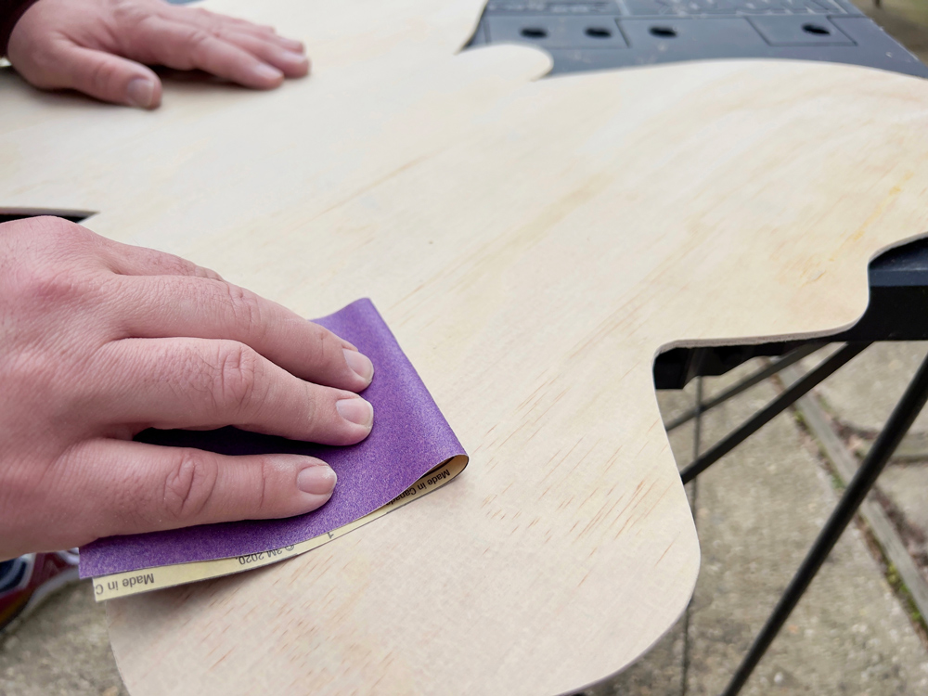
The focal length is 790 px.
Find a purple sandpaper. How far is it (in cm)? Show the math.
Pixel: (356, 464)
Edge pixels: (81, 575), (429, 394)
Size in the image = sqrt((429 - 81)^2 + (575 - 394)^2) = 392 px
Real size: about 11.5 cm
Depth = focal length * real size / size in the image = 790 * 11.5 / 392 = 23.2 cm
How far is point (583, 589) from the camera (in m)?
0.213
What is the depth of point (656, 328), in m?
0.275
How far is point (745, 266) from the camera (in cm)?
29.5
